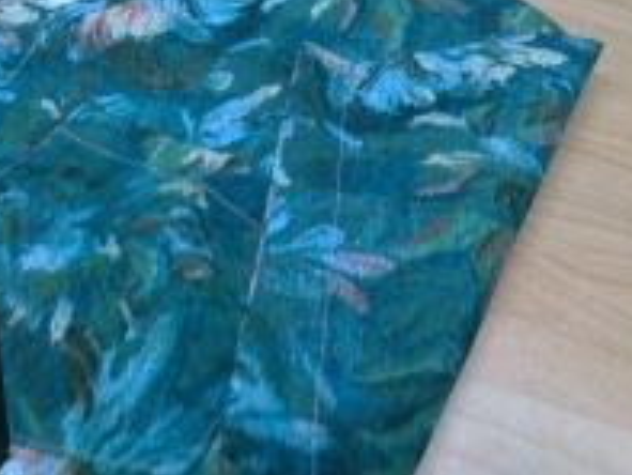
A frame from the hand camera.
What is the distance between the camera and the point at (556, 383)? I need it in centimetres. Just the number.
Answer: 17.6
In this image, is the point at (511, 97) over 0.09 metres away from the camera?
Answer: Yes
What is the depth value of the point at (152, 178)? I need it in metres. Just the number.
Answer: 0.206
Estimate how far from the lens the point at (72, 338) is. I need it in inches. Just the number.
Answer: 6.7
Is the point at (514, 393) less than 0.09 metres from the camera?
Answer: No
